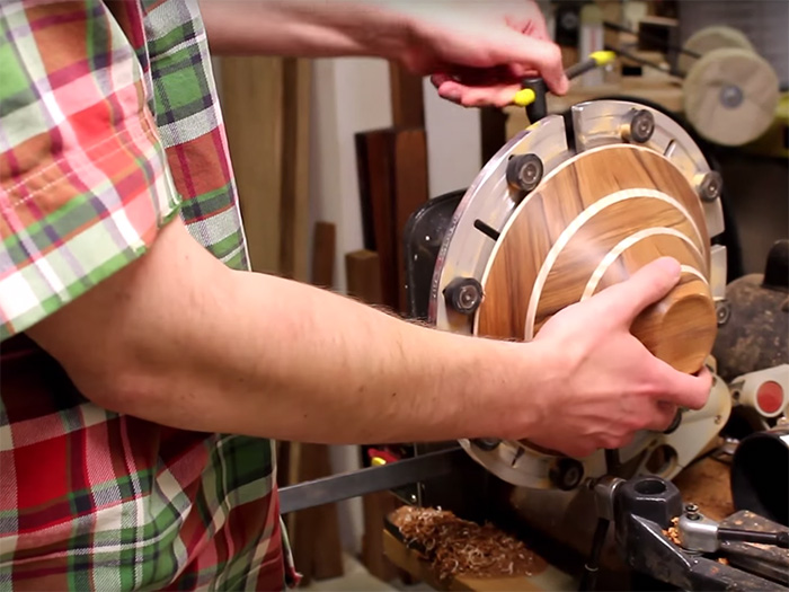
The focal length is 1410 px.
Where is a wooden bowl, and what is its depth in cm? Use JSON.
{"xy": [605, 250], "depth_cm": 123.4}
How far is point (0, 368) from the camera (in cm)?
98.2
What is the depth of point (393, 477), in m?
1.333
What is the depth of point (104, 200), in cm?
89.3
